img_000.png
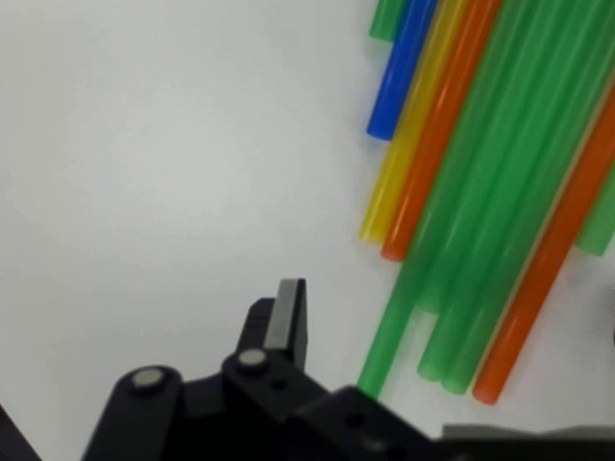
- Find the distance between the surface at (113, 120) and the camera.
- 20.3 centimeters
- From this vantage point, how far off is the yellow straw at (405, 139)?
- 16.2 centimeters
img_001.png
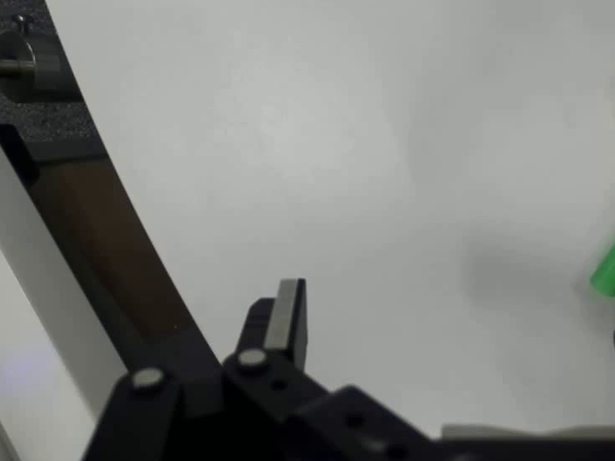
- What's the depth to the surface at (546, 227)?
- 15.9 centimeters
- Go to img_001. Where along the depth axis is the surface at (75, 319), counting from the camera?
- 26.6 centimeters
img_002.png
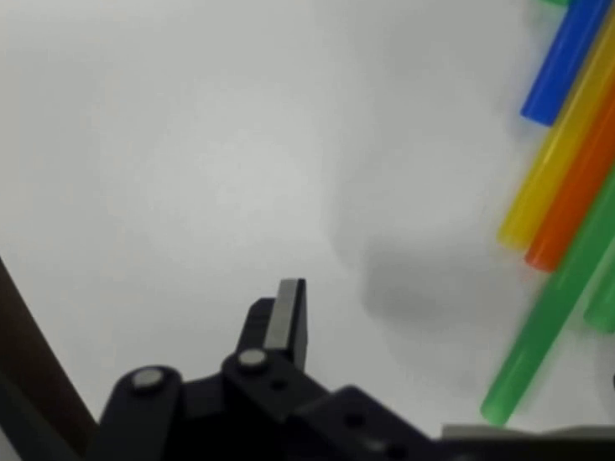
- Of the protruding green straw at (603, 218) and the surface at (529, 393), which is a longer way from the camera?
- the surface at (529, 393)
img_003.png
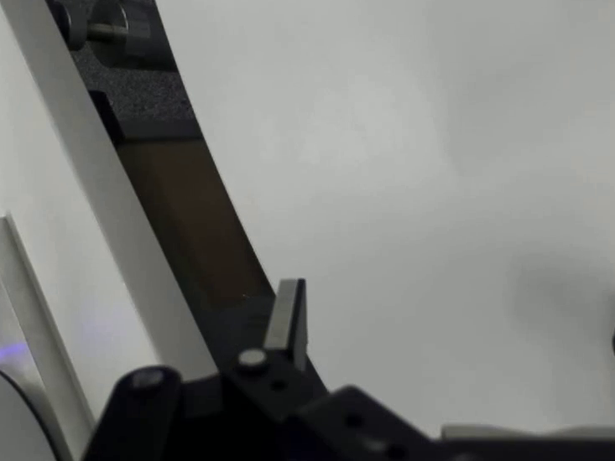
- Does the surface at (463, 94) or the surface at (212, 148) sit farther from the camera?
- the surface at (212, 148)
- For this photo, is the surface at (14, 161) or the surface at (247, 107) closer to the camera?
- the surface at (247, 107)
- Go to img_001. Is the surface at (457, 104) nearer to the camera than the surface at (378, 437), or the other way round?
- the surface at (378, 437)
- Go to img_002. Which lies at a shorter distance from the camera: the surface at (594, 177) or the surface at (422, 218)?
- the surface at (594, 177)
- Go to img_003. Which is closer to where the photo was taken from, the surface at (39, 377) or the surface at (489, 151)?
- the surface at (489, 151)
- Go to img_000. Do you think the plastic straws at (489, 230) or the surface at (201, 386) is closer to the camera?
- the surface at (201, 386)
